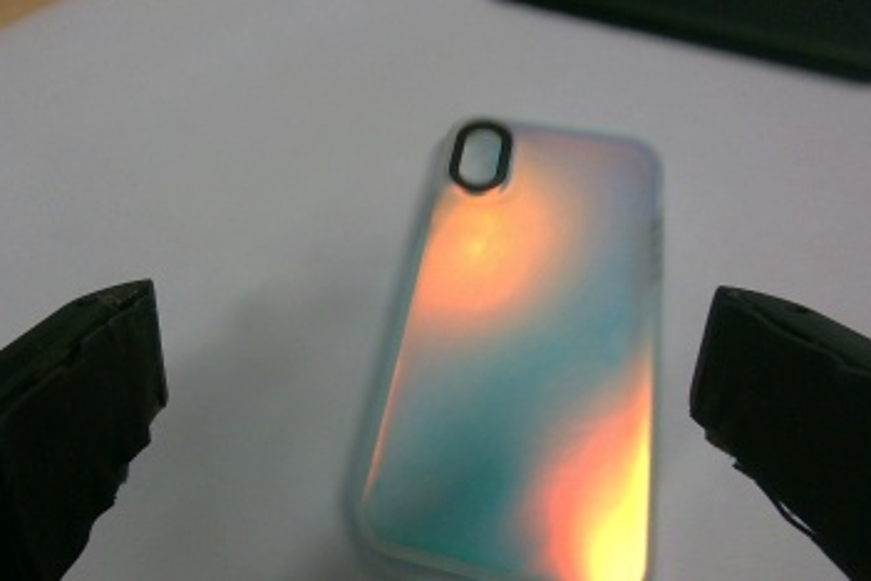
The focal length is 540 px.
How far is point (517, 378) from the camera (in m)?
0.161
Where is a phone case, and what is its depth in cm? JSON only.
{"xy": [502, 485], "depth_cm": 14.7}
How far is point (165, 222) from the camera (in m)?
0.191
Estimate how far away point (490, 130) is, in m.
0.202
